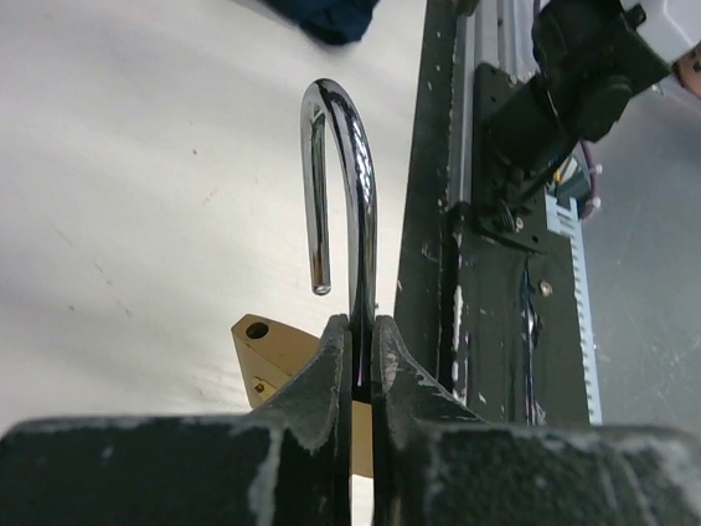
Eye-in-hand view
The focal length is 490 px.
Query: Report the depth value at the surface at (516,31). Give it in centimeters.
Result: It's 52.9 cm away.
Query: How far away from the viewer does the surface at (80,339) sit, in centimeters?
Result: About 23.3 cm from the camera.
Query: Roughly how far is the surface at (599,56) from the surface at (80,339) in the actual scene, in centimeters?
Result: My estimate is 33.6 cm.
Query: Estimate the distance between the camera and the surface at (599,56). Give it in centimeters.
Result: Somewhere near 29.6 cm.
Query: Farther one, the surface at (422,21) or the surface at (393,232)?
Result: The surface at (422,21) sits farther back.
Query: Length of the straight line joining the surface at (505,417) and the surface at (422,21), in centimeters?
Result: roughly 37.1 cm
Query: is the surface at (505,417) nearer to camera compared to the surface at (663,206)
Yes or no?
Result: yes
